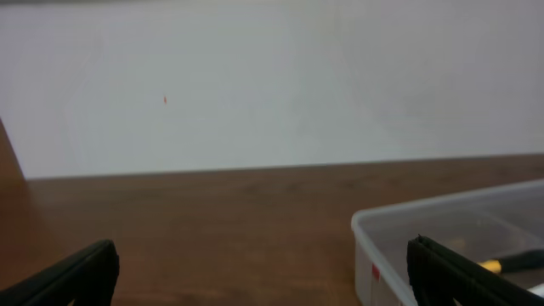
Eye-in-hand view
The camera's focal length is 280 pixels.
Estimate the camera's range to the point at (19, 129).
Maybe 59.1 centimeters.
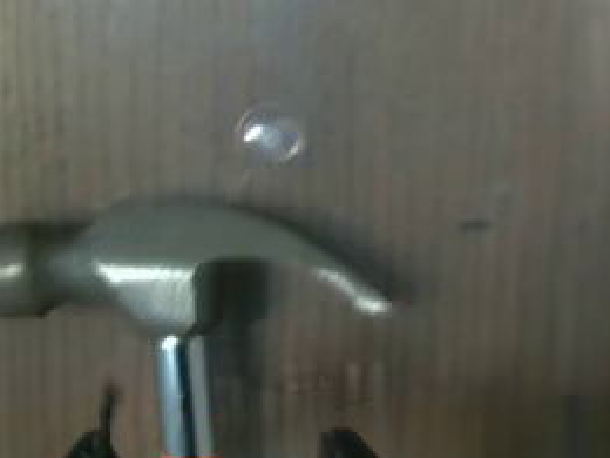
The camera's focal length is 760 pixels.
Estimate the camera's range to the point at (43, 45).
Maybe 13.1 centimeters.
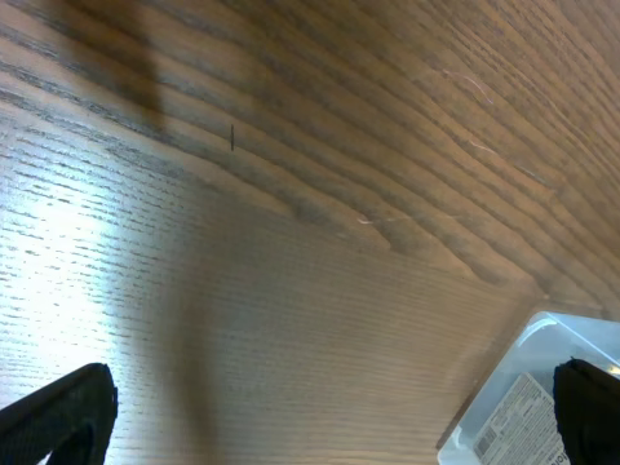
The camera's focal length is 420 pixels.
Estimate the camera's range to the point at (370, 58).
Maybe 17.5 centimeters.
